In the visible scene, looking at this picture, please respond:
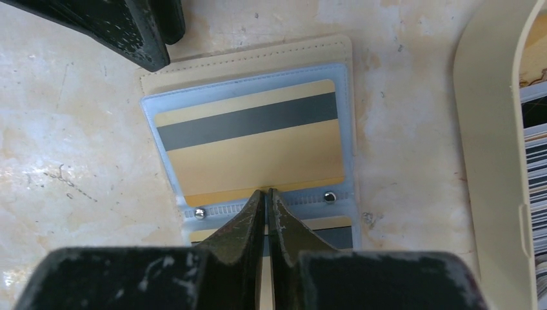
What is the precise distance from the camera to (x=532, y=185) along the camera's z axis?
0.116m

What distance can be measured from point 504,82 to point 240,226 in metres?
0.102

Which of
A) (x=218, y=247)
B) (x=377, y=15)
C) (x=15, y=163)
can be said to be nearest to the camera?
(x=218, y=247)

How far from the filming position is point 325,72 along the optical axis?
0.125m

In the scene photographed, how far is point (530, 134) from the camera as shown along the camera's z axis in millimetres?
111

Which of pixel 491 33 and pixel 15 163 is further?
pixel 15 163

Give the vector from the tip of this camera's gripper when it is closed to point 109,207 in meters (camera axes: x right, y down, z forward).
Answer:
(-0.092, 0.009, 0.013)

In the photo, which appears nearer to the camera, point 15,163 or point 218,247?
point 218,247

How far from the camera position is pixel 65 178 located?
157 mm

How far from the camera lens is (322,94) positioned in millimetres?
128

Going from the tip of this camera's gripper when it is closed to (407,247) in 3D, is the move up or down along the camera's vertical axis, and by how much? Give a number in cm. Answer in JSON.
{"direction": "down", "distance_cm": 3.2}

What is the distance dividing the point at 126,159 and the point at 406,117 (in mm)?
150

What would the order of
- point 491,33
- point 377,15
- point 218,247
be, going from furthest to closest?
point 377,15, point 491,33, point 218,247

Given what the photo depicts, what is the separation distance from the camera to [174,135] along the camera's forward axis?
137mm

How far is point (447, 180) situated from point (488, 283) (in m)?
0.061

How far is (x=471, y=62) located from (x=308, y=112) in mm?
68

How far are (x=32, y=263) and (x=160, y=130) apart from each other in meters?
0.132

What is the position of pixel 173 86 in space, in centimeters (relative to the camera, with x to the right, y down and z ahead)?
(-5.0, -3.5, 13.7)

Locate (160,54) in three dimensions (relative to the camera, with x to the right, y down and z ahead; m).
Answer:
(-0.046, -0.041, 0.111)

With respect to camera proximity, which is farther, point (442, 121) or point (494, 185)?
point (442, 121)

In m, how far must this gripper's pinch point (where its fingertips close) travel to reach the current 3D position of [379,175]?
0.062

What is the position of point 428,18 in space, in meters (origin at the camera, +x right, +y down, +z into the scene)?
(0.071, -0.063, 0.127)

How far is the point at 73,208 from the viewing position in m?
0.163

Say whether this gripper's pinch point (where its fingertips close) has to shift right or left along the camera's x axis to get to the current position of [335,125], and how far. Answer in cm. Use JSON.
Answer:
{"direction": "right", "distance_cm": 3.3}

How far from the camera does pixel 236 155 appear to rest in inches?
5.51

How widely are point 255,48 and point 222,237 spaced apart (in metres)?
0.091

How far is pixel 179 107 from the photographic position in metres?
0.132
